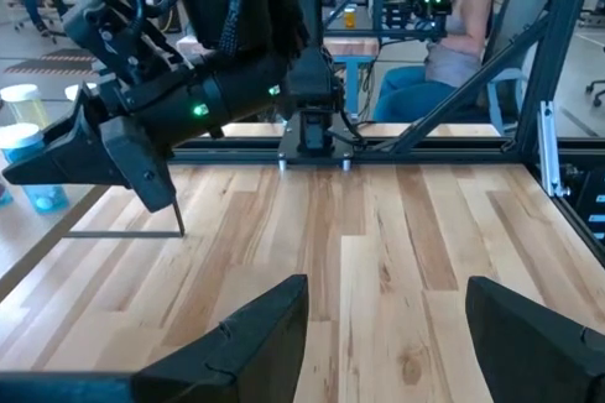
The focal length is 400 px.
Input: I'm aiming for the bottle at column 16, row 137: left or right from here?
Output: Left.
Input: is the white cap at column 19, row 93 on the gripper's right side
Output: No.
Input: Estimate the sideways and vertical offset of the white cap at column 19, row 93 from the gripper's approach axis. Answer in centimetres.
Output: 30.5cm left and 4.6cm up.
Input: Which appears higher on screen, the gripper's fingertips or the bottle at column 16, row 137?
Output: The bottle at column 16, row 137.
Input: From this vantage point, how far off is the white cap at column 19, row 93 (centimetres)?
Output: About 34.2cm.
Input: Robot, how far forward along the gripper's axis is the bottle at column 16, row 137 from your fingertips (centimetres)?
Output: About 17.8cm.
